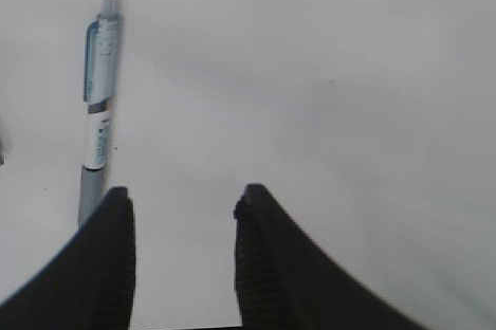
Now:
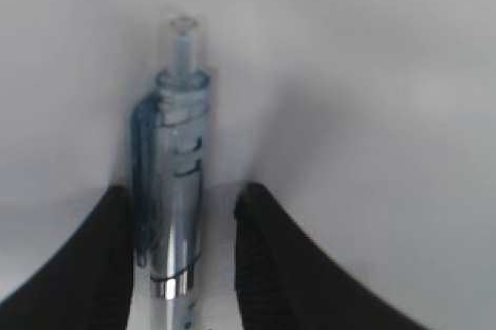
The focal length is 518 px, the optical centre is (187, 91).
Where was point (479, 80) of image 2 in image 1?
[234, 38]
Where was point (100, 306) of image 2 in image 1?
on the gripper
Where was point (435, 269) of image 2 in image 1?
[220, 131]
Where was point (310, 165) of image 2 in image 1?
[163, 67]
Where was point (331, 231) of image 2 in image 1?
[172, 102]
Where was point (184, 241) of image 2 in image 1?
[102, 88]
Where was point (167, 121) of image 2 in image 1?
[100, 31]
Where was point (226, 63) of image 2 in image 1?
[130, 13]
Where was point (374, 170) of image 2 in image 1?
[191, 74]
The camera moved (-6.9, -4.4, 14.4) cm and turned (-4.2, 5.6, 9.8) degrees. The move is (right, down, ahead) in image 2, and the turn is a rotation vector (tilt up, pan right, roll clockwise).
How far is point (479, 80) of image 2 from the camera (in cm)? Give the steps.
Match in image 1: (234, 38)
Lens distortion: small
Without the rotation = (234, 38) rotated by (4.2, -5.6, -9.8) degrees = (171, -3)
Disparity in x = 171 - 479 = -308 px
Pixels from centre = 171 - 187 = -16 px
Depth = (focal length * move right - pixels from centre * move ahead) / disparity = (518 * (-6.9) - (-16) * 14.4) / (-308) = (-3574.2 - (-230.4)) / (-308) = -3343.8 / (-308) = 10.9 cm
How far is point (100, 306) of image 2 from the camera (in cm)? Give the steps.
Match in image 1: it moves with the camera, so can't triangulate
Estimated depth ≈ 7.9 cm
